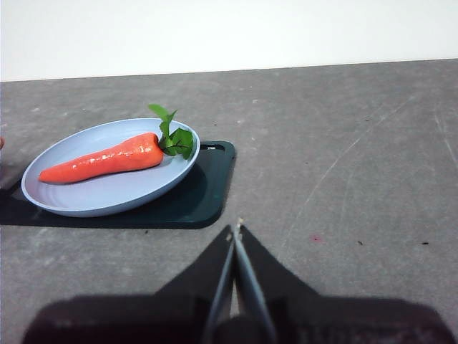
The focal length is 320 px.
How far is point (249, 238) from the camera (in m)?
0.115
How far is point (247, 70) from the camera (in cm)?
74.6
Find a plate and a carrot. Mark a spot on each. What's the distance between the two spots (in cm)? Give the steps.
Plate: at (110, 193), depth ≈ 35.9 cm
Carrot: at (137, 153), depth ≈ 37.4 cm
Gap in the image plane ≈ 5.2 cm
Depth gap = 37.4 - 35.9 = 1.5 cm
Total distance = sqrt(gap in the image plane^2 + depth gap^2) = sqrt(5.2^2 + 1.5^2) = 5.4 cm
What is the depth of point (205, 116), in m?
0.543
